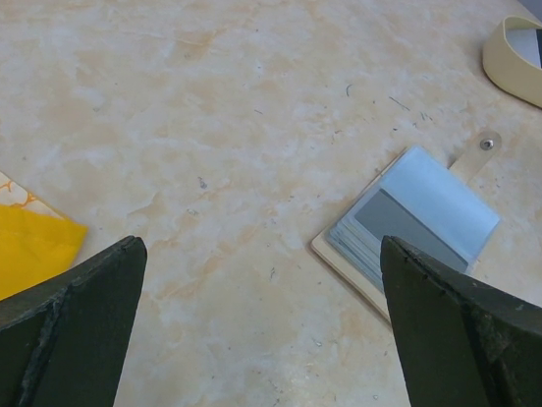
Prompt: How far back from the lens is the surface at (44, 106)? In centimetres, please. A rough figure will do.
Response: 30 centimetres

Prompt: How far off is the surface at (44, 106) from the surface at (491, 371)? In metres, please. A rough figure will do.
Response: 0.32 metres

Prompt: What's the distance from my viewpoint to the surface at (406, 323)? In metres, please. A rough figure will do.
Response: 0.12 metres

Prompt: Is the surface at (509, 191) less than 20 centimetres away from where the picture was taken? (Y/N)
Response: N

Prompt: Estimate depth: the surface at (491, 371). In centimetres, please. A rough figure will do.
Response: 8 centimetres

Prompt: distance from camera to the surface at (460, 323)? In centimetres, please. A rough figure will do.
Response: 9 centimetres

